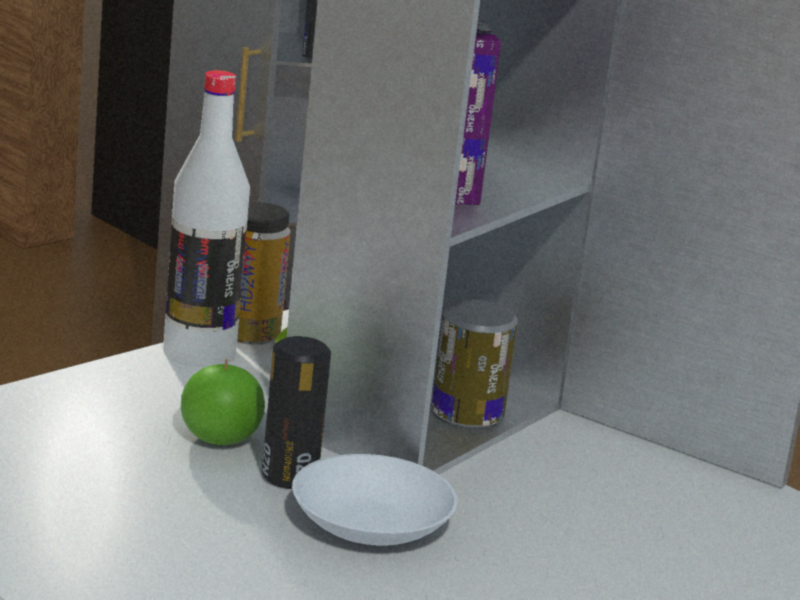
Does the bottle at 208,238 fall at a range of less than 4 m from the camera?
yes
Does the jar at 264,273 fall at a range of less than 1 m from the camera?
no
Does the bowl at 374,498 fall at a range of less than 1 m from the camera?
no
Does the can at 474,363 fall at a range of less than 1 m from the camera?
no
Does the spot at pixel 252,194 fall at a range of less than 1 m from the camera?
no
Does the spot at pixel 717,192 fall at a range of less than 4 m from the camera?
yes
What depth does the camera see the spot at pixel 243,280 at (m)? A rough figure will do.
2.1 m
